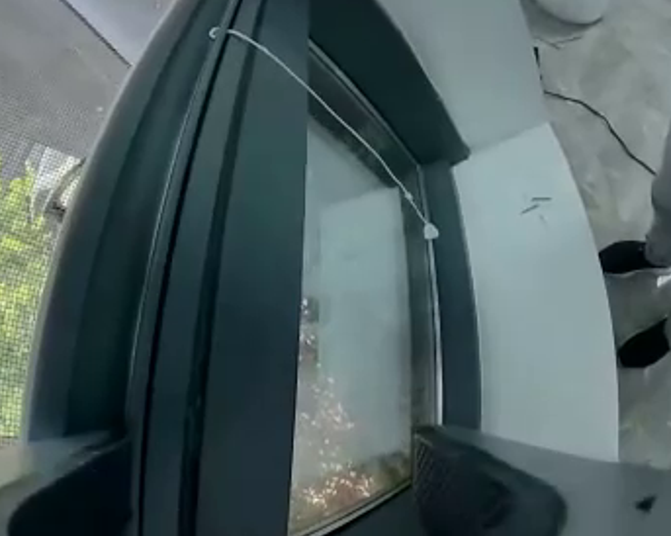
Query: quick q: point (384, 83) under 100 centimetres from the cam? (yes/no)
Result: Yes.
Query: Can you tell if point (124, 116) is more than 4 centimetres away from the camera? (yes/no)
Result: Yes.
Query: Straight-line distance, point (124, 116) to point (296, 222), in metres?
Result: The actual distance between point (124, 116) and point (296, 222) is close to 0.119 metres.
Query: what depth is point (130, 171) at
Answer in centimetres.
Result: Point (130, 171) is at a depth of 9.1 centimetres.
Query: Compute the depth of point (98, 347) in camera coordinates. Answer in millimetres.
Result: The z-distance from the camera to point (98, 347) is 72 millimetres.
